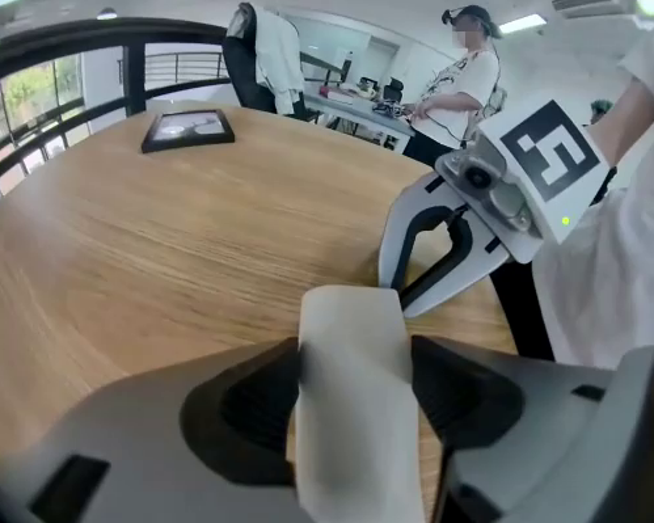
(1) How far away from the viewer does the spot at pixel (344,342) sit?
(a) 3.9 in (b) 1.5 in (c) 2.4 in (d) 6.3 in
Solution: (a)
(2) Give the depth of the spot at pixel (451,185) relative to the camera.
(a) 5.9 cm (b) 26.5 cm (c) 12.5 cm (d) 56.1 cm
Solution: (c)
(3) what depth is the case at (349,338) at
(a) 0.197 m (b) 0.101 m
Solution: (b)
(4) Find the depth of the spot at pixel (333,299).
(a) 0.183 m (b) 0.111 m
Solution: (b)
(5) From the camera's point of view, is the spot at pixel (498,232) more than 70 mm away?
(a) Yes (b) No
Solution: (a)
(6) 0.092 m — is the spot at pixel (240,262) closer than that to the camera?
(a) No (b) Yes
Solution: (a)
